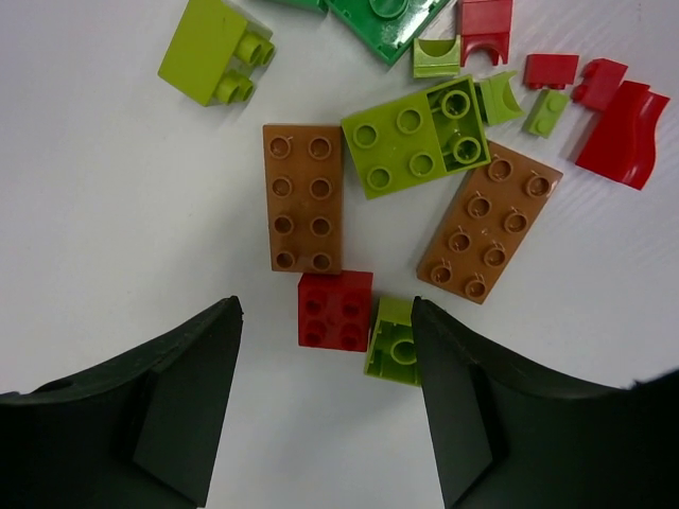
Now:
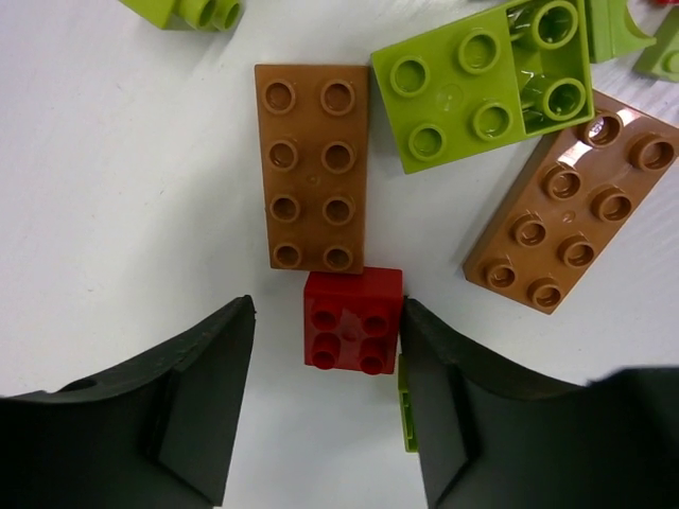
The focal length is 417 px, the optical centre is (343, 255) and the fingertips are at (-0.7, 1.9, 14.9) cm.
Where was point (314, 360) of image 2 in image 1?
[306, 340]
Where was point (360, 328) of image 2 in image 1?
[340, 315]
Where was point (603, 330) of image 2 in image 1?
[523, 317]
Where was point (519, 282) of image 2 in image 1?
[454, 279]
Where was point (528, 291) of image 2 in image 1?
[462, 285]
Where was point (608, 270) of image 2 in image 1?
[518, 269]
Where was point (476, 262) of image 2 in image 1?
[423, 264]
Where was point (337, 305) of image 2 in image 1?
[322, 298]
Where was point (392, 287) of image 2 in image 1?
[363, 285]
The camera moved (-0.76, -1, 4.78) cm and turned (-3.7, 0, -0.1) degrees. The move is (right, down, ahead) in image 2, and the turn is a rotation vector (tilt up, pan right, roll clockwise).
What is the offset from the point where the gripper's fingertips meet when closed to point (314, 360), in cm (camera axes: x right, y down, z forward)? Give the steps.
Same point in image 1: (306, 340)
Lens distortion: small
With the camera's turn undone = (306, 340) rotated by (3.7, 0, 0.1) degrees = (306, 312)
Shift in y = 312 - 360 = -48 px
Pixels from centre = 312 - 255 = 57 px
Depth = (focal length · move down - pixels from centre · move ahead) / shift = (417 · (-1) - 57 · 4.78) / (-48) = (-417 - 272.46) / (-48) = -689.46 / (-48) = 14.4 cm
Right of the camera = (x - centre x) · depth / focal length = (314 - 343) · 14.4 / 417 = -1.0 cm
Down from the camera = (y - centre y) · depth / focal length = (360 - 255) · 14.4 / 417 = 3.6 cm
From the fingertips = (right, down, depth) - fingertips = (-1.0, 3.6, 14.4) - (-0.7, 1.9, 14.9) = (-0.3, 1.7, -0.5) cm
Between the fingers? yes
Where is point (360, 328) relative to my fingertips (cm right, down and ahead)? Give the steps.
Same point in image 1: (340, 315)
Lens distortion: small
With the camera's turn undone = (340, 315) rotated by (3.7, 0, 0.1) degrees = (340, 288)
Shift in y = 288 - 328 = -40 px
Pixels from centre = 288 - 255 = 33 px
Depth = (focal length · move down - pixels from centre · move ahead) / shift = (417 · (-1) - 33 · 4.78) / (-40) = (-417 - 157.74) / (-40) = -574.74 / (-40) = 14.4 cm
Right of the camera = (x - centre x) · depth / focal length = (360 - 343) · 14.4 / 417 = 0.6 cm
Down from the camera = (y - centre y) · depth / focal length = (328 - 255) · 14.4 / 417 = 2.5 cm
From the fingertips = (right, down, depth) - fingertips = (0.6, 2.5, 14.4) - (-0.7, 1.9, 14.9) = (1.3, 0.6, -0.5) cm
Between the fingers? yes
